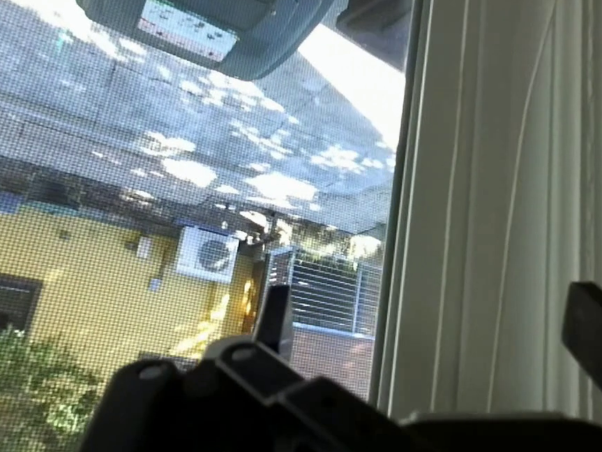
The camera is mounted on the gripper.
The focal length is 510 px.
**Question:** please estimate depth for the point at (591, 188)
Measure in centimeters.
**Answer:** roughly 23.9 centimeters

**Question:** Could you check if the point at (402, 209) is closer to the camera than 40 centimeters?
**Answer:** yes

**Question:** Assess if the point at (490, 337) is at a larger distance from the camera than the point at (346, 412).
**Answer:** yes

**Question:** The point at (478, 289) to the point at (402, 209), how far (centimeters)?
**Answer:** roughly 5.4 centimeters

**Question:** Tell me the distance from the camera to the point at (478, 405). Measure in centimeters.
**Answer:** roughly 22.9 centimeters

